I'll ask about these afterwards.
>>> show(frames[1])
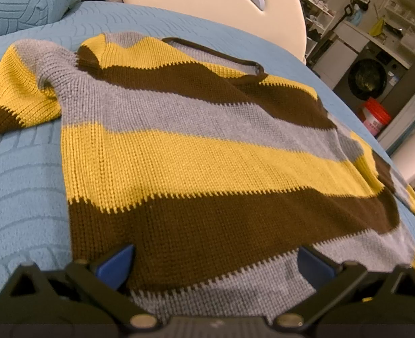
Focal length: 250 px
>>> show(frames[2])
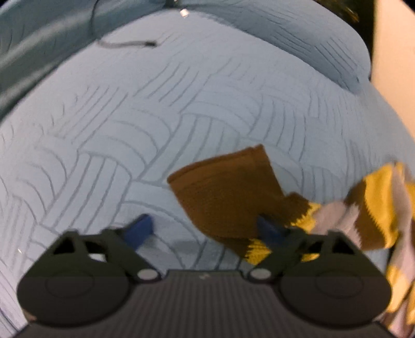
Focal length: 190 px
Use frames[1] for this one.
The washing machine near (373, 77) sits 257.7 centimeters from the camera.
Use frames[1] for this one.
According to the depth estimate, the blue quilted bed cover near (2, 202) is 12.8 centimeters from the camera.
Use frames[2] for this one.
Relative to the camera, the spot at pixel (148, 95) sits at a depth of 20.8 centimeters.
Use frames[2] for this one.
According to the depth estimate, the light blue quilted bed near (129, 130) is 18.8 centimeters from the camera.
